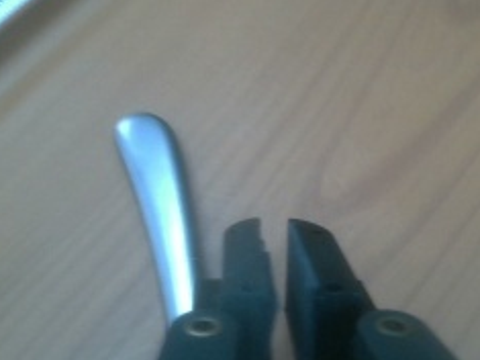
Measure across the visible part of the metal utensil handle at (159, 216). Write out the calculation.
Real size ~ 1.4 cm
Edge pixels: (143, 221), (188, 208)
Size in pixels = sqrt((188 - 143)**2 + (221 - 208)**2) = 47 px
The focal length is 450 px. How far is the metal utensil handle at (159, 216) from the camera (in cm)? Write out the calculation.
Depth = focal length * real size / size in pixels = 450 * 1.4 / 47 = 13.4 cm
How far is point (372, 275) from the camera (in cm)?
13.0
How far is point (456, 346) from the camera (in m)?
0.123
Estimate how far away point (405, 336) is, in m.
0.069
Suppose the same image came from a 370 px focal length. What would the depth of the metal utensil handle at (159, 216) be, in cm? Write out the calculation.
Depth = focal length * real size / size in pixels = 370 * 1.4 / 47 = 11.0 cm
